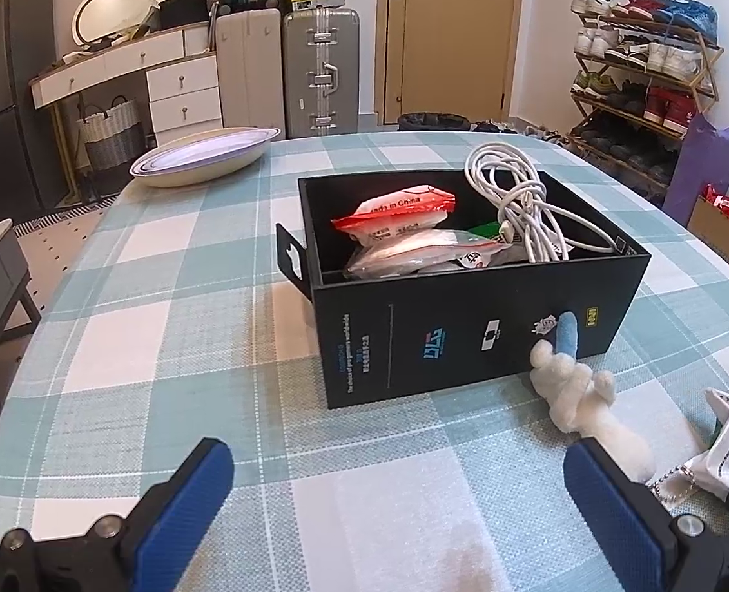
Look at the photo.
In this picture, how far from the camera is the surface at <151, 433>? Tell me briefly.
The z-distance from the camera to the surface at <151, 433> is 6.9 in.
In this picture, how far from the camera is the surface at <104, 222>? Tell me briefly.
The z-distance from the camera to the surface at <104, 222> is 15.0 in.
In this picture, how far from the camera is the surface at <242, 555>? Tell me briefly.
The z-distance from the camera to the surface at <242, 555> is 5.1 in.
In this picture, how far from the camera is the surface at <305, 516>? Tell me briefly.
The z-distance from the camera to the surface at <305, 516> is 5.7 in.
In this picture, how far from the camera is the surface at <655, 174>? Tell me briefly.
The z-distance from the camera to the surface at <655, 174> is 46.1 in.
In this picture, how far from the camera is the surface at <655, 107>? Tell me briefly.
The z-distance from the camera to the surface at <655, 107> is 42.6 in.
